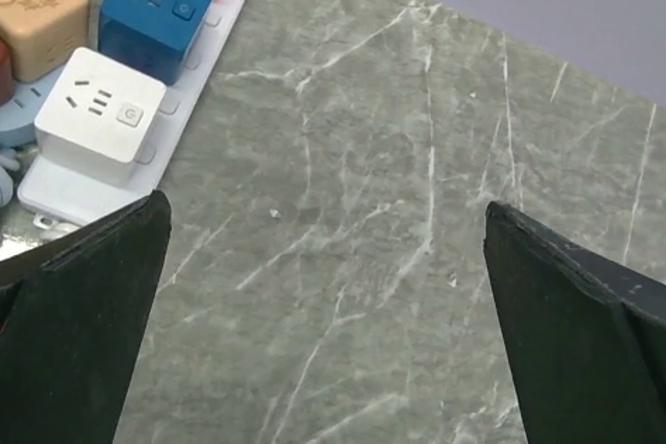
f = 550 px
With sorted(objs, key=lambda o: o.x), would the blue cube plug appear before or after a detection at the image's centre column? Answer in JSON. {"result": "before"}
If the image is revealed gradually from the bottom up, which of the socket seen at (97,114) or the blue cube plug appears last? Answer in JSON. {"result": "the blue cube plug"}
If each object's y is its pixel distance from the top edge of the image, which is nearer zero, the socket or the blue cube plug? Answer in JSON. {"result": "the blue cube plug"}
